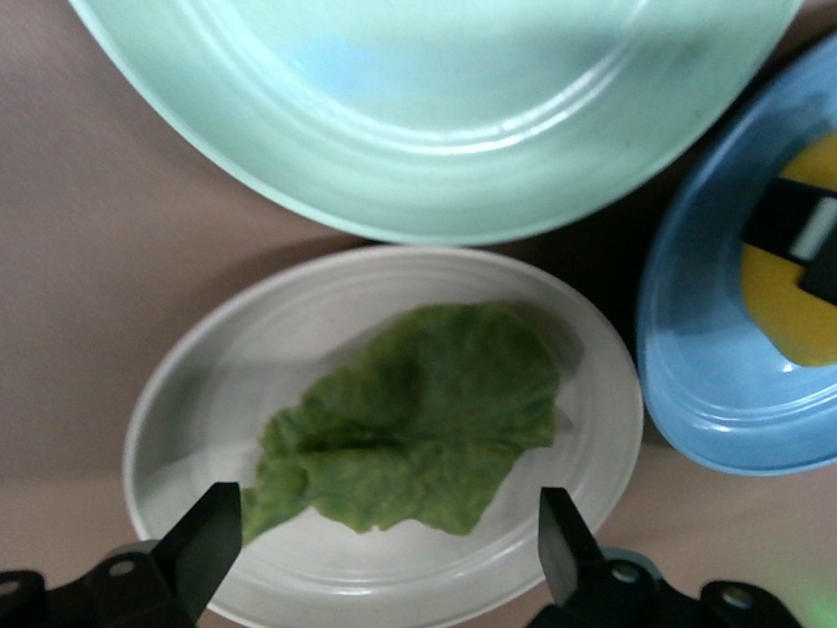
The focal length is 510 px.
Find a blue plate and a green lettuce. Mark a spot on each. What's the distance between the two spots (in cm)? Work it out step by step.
Blue plate: pixel (746, 411), depth ≈ 23.9 cm
Green lettuce: pixel (413, 432), depth ≈ 20.0 cm
Gap across the image ≈ 15.7 cm
Depth gap = 23.9 − 20.0 = 3.9 cm
Distance = √(gap across the image² + depth gap²) = √(15.7² + 3.9²) = 16.2 cm
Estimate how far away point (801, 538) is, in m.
0.320
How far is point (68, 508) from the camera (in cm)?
20.1
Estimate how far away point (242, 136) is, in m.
0.131
